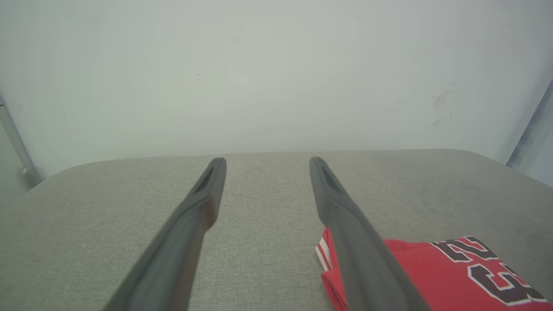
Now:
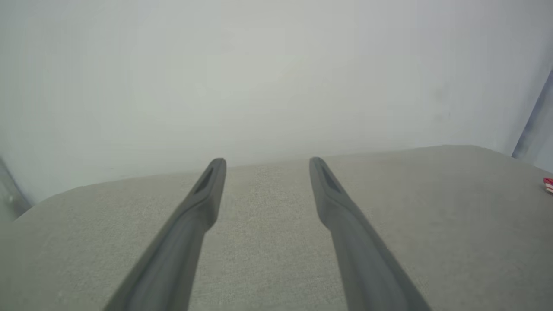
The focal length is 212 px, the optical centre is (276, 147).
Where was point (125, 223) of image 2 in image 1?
[133, 198]
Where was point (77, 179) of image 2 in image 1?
[82, 161]
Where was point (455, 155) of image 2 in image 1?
[449, 154]
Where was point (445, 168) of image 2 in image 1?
[438, 165]
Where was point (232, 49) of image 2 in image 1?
[240, 42]
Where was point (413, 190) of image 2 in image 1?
[406, 182]
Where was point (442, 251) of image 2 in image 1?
[429, 235]
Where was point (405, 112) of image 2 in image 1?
[403, 113]
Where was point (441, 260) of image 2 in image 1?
[428, 243]
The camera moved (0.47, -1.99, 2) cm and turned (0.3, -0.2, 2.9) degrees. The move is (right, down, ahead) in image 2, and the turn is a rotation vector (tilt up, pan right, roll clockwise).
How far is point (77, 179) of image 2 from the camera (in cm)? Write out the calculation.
In image 1: (82, 161)
Lens distortion: too large to triangulate
Depth: about 61.6 cm
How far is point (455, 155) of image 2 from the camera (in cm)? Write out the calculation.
In image 1: (449, 154)
Lens distortion: small
Without the rotation = (449, 154) rotated by (-0.3, 0.2, -2.9) degrees = (450, 146)
Disparity in y = 146 - 155 = -9 px, too small to triangulate
Depth: about 50.8 cm
